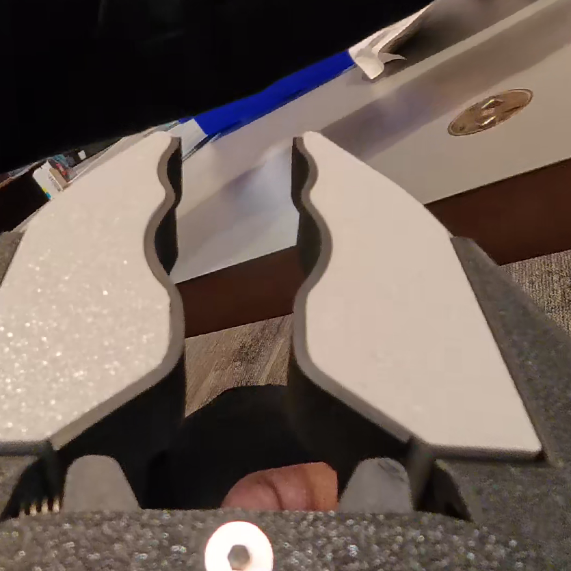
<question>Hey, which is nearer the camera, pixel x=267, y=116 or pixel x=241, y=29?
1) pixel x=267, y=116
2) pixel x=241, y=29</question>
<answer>2</answer>
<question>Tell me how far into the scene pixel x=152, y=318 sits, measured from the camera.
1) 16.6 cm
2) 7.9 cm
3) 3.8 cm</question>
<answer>2</answer>
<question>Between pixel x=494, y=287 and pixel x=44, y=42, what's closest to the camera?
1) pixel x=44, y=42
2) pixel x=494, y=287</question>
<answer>2</answer>
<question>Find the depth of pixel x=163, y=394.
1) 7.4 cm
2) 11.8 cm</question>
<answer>1</answer>
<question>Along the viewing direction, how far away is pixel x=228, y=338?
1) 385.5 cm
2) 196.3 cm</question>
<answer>2</answer>
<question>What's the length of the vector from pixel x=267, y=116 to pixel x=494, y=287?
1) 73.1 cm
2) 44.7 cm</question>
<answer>2</answer>
